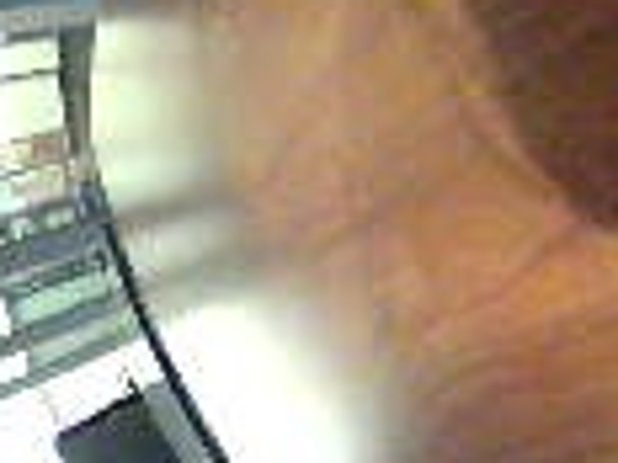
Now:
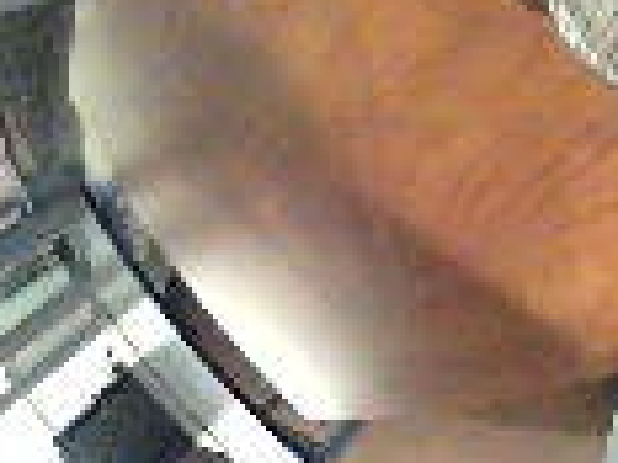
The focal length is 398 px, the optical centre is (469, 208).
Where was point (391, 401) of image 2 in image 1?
out of view
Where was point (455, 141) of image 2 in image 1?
[419, 330]
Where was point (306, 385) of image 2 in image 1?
out of view
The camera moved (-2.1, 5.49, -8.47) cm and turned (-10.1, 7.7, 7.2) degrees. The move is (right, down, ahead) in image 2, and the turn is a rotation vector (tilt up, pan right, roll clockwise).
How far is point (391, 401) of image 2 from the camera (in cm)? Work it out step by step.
Same point in image 1: out of view, so can't triangulate
Estimated depth ≈ 37.3 cm
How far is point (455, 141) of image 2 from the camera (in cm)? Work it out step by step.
Same point in image 1: (419, 330)
Lens distortion: small
Without the rotation = (419, 330) rotated by (10.1, -7.7, -7.2) degrees = (378, 267)
Parallax in y = 267 − 141 = 126 px
Pixels from centre = 267 − 208 = 59 px
Depth = (focal length × move down − pixels from centre × move ahead) / parallax = (398 × 5.49 − 59 × (-8.47)) / 126 = (2185.02 − (-499.73)) / 126 = 2684.75 / 126 = 21.3 cm
